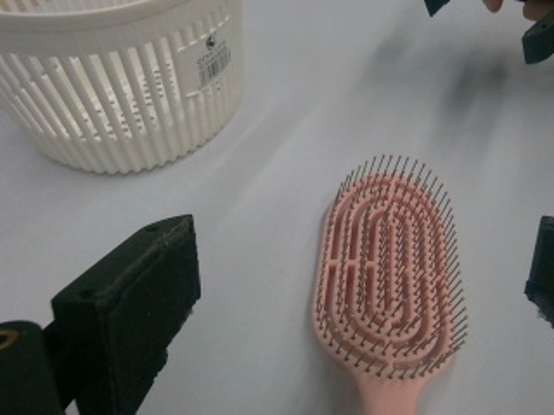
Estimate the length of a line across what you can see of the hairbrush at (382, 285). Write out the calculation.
Actual size ~ 8.1 cm
Edge pixels: (317, 285), (461, 285)
Size in pixels = 461 - 317 = 144 px
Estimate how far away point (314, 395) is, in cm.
16.8
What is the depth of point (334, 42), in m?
0.364
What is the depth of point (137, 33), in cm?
17.1
